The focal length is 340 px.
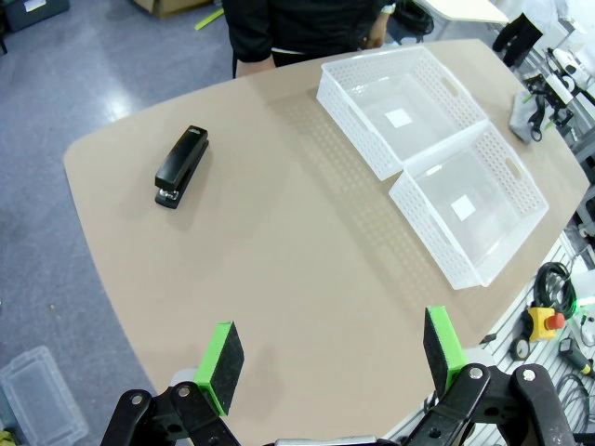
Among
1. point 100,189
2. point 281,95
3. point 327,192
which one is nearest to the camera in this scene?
point 100,189

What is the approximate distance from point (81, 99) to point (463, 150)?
1834 mm

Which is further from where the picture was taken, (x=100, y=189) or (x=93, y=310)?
(x=93, y=310)

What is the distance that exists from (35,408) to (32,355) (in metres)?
0.223

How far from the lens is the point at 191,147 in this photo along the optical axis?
1.406ft

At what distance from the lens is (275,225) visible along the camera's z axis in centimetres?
46.5

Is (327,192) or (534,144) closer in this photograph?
(327,192)

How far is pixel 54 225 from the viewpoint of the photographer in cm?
122.4

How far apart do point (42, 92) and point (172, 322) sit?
6.330 feet

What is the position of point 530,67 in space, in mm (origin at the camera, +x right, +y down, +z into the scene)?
(2522, -1747, 2741)

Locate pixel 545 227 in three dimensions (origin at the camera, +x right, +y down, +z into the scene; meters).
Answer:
(0.559, -0.002, 0.620)

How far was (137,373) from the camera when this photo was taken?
43.49 inches

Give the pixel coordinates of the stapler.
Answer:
[181,166]

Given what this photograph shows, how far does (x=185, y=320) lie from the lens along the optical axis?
0.389 meters

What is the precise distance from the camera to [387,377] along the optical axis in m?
0.420

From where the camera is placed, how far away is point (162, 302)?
0.390 m

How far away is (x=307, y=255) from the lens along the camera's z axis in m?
0.460

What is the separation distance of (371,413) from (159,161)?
461 mm
